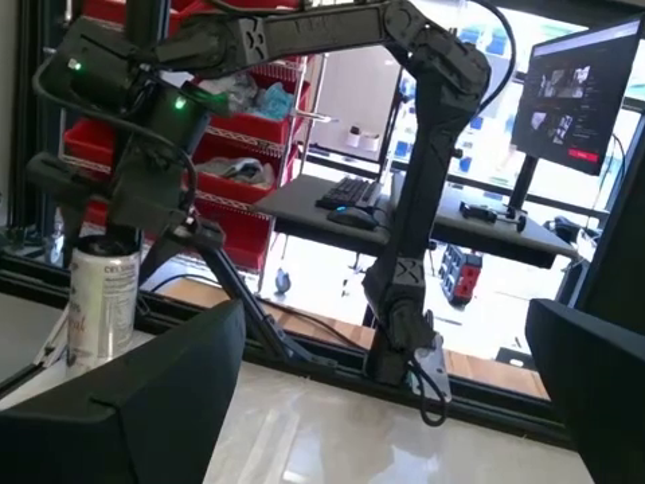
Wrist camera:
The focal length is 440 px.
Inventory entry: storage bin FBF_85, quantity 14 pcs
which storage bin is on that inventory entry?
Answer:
FBF_85
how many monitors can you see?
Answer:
Just one
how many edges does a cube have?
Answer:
12 edges
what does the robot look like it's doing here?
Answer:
A black robot arm seems to be grasping or placing a drink can on the work surface.
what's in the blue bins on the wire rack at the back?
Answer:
The bins on that rack are red, not blue, and some hold what looks like crumpled cloth or plastic.
in the picture how much farther away point (149,335) is than the can at pixel (100,303)
Answer:
That's about 6 inches.
